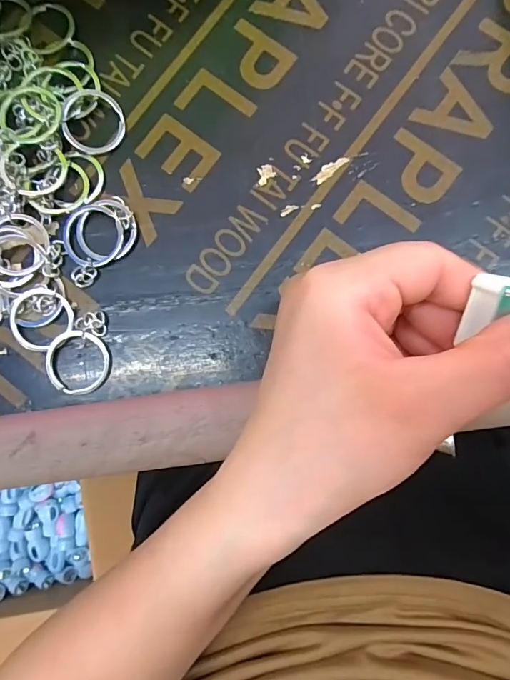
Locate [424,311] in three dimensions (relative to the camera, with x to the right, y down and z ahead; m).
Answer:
(0.062, -0.010, 0.157)

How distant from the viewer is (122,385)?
0.201m

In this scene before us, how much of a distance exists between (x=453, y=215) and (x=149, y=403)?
6.65 inches

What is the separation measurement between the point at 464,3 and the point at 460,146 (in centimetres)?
7.4

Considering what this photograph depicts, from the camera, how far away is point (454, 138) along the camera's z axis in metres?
0.206

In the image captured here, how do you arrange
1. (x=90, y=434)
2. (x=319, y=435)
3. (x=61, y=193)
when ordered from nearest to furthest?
(x=319, y=435) → (x=90, y=434) → (x=61, y=193)

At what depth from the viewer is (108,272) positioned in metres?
0.207

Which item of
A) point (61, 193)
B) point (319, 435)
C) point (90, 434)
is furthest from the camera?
point (61, 193)

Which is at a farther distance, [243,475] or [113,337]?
[113,337]

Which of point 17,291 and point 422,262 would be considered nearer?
point 422,262

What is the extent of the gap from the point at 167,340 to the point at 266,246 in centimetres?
6.6

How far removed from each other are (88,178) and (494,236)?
0.198 m

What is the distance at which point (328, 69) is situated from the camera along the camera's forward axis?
21.2 centimetres

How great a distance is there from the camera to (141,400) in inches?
7.84

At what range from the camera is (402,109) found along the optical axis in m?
0.209

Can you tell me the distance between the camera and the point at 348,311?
13.1cm

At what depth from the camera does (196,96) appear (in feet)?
0.701

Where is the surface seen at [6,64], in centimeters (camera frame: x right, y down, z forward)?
(-12.6, -14.0, 21.6)

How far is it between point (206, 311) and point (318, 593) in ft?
0.529

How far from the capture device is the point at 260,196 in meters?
0.208

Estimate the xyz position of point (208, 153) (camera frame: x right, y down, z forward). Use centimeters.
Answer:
(-2.3, -9.2, 21.0)

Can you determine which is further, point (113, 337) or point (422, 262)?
point (113, 337)

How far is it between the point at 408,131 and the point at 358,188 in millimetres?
37
